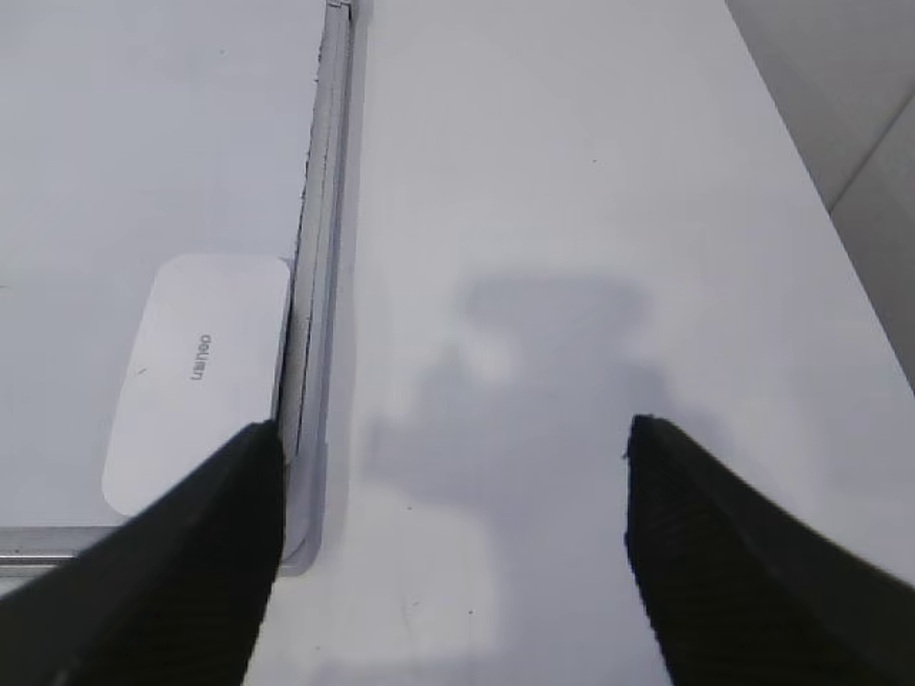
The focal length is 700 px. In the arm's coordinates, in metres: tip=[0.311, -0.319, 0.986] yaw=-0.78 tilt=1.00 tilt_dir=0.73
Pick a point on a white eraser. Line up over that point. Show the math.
White eraser: at (202, 379)
Going straight down, the gripper lands at: (401, 640)
Error right in the picture: about -0.087 m
Error up in the picture: about 0.095 m
Picture right, in the arm's axes = (cos(yaw), sin(yaw)) = (cos(-0.78), sin(-0.78)) = (0.711, -0.703)
Picture up, in the arm's axes = (-sin(yaw), cos(yaw)) = (0.703, 0.711)
Move = error right * picture right + error up * picture up = -0.087 * (0.711, -0.703) + 0.095 * (0.703, 0.711) = (0.005, 0.129) m
Target = tip + move = (0.311, -0.319) + (0.005, 0.129) = (0.316, -0.190) m
Distance to move = sqrt(0.005^2 + 0.129^2) = 0.129 m
Lined up already (within 0.02 m)? 0.129 >= 0.02, so no
